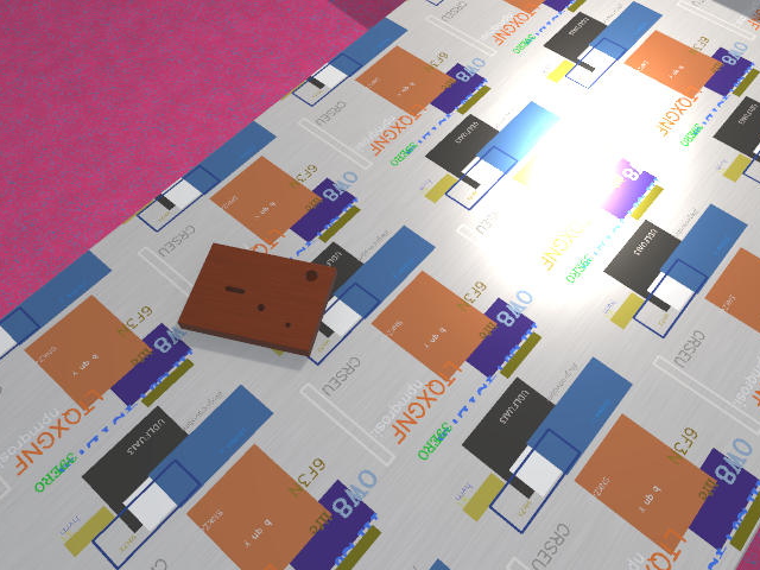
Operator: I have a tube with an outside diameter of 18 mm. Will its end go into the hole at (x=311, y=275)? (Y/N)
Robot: N
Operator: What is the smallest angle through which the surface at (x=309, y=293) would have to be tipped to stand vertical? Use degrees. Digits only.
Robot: 90
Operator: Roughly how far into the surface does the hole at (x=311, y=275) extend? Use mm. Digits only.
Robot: 8
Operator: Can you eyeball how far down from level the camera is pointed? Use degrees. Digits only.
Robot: 60
